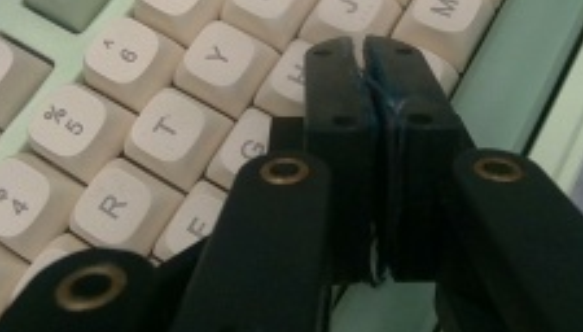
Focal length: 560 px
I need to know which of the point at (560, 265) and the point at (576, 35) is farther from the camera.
the point at (576, 35)
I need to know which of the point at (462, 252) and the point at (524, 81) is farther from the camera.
the point at (524, 81)
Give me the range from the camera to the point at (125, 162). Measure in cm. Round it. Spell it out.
twelve centimetres
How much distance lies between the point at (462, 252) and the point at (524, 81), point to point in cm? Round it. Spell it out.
five centimetres
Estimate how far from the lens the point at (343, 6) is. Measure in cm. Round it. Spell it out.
twelve centimetres
